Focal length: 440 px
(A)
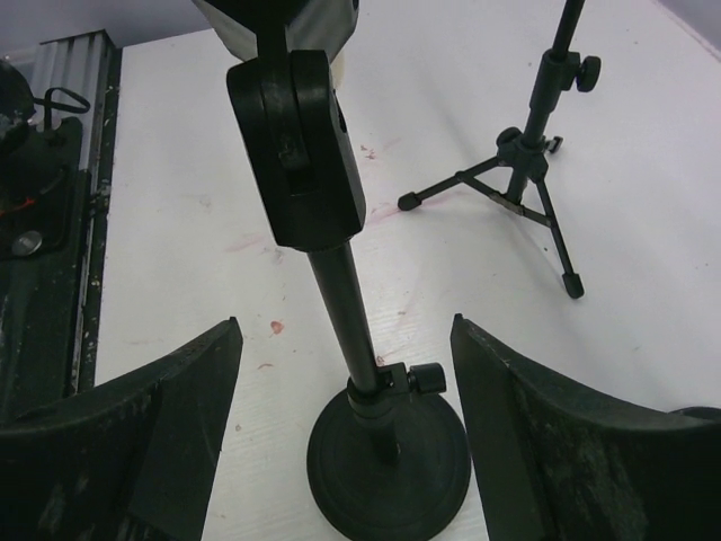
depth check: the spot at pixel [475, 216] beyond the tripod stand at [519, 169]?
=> yep
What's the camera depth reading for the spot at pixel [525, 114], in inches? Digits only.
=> 19.1
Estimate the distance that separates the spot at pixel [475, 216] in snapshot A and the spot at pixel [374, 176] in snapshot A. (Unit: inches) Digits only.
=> 4.4
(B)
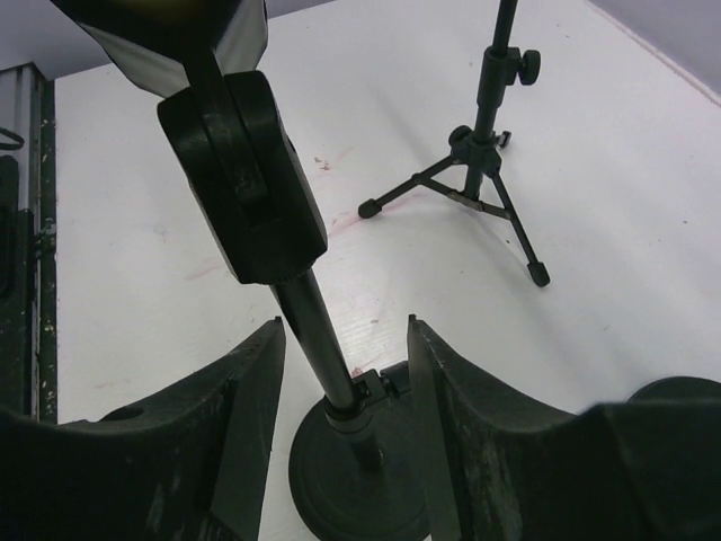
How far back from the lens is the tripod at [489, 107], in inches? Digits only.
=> 12.5
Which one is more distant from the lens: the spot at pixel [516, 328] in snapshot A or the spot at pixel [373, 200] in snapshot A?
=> spot at pixel [373, 200] in snapshot A
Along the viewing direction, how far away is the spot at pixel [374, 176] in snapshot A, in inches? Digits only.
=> 18.0
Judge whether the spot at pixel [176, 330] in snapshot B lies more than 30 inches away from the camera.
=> nope
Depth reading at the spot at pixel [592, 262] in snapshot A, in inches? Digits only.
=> 15.3
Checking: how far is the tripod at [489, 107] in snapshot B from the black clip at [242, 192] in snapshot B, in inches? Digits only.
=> 10.1
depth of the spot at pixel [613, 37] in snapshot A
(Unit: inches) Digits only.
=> 21.3
